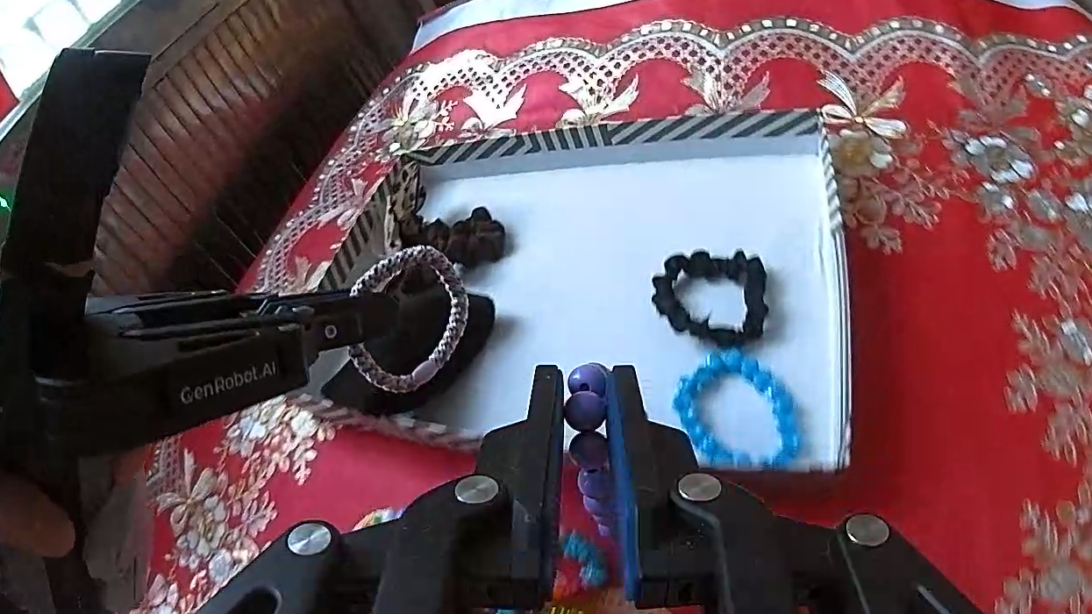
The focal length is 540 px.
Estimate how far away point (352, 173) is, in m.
0.528
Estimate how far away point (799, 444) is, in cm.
21.6
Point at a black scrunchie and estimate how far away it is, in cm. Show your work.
Pixel: (745, 271)
Edge pixels: (653, 299), (764, 299)
Apparent size = 764 - 653 = 111 px
True size ~ 6.0 cm
Depth = focal length * true size / apparent size = 540 * 6.0 / 111 = 29.2 cm
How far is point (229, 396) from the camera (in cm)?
11.2
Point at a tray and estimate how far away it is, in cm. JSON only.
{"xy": [594, 207], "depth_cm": 36.7}
